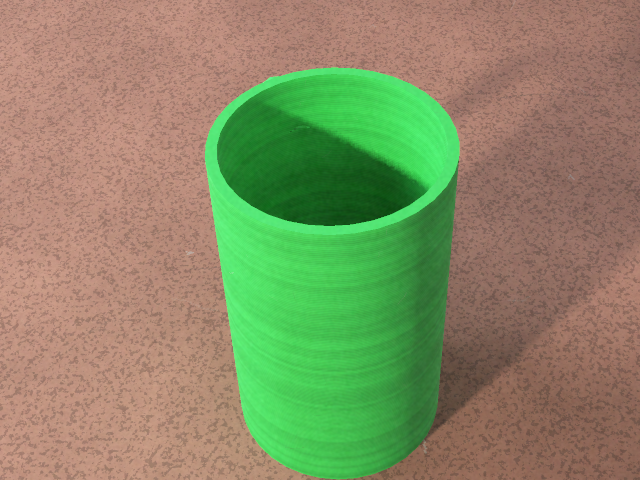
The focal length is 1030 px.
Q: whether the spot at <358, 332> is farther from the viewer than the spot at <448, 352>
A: No
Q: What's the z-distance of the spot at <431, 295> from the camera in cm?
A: 27.6cm
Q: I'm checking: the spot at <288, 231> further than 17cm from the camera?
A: Yes
